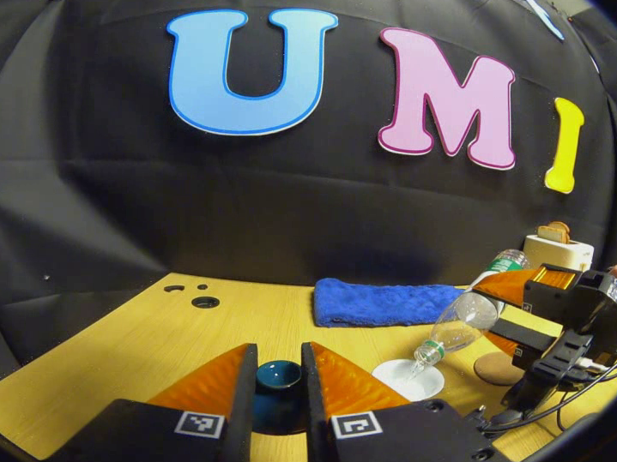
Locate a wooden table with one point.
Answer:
(x=136, y=352)
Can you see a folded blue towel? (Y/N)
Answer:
Y
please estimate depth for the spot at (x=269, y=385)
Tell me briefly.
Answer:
Its depth is about 4.4 inches.
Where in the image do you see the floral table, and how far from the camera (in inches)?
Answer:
I can't see the floral table here.
